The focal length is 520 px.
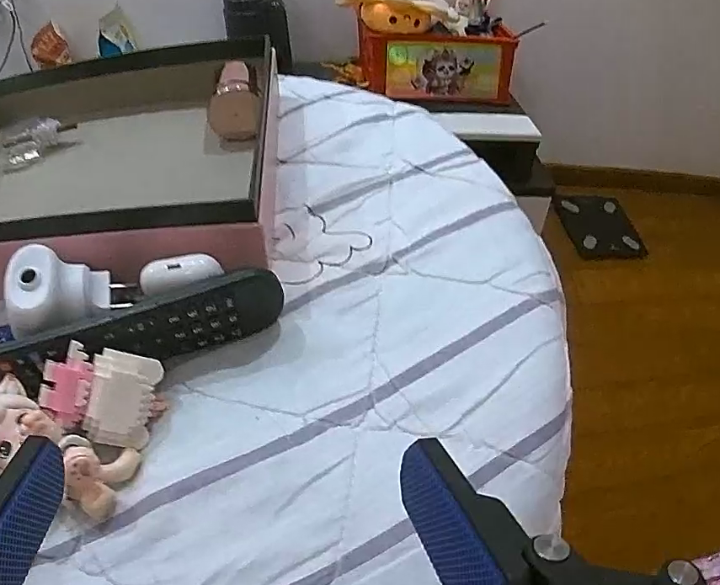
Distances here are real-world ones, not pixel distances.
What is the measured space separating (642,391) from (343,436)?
3.722 feet

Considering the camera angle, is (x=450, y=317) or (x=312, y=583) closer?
(x=312, y=583)

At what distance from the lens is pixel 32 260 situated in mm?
214

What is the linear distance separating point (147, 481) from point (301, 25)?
1.197 meters

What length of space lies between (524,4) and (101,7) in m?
1.058

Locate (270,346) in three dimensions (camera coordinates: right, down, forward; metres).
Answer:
(-0.044, 0.027, 0.255)

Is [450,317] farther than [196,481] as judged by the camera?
Yes

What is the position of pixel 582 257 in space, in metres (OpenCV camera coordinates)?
(0.639, -0.101, 1.383)

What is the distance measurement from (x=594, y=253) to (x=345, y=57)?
853mm

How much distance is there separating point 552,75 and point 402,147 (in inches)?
46.95

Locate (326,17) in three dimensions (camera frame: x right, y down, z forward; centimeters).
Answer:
(-4.8, -66.5, 113.8)

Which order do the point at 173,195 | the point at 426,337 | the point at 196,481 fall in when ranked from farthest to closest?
the point at 173,195, the point at 426,337, the point at 196,481

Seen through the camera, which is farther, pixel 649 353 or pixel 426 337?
pixel 649 353

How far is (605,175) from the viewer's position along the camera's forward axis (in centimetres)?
158.3

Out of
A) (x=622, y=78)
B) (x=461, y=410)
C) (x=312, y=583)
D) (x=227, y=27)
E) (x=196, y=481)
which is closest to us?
(x=312, y=583)

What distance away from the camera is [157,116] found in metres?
0.409

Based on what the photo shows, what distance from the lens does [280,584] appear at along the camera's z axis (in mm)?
177

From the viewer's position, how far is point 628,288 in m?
1.318

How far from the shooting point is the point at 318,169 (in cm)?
35.5

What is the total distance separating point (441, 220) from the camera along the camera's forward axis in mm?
323

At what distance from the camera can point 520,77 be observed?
1319 mm

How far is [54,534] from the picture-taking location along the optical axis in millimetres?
177

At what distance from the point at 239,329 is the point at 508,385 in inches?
5.36
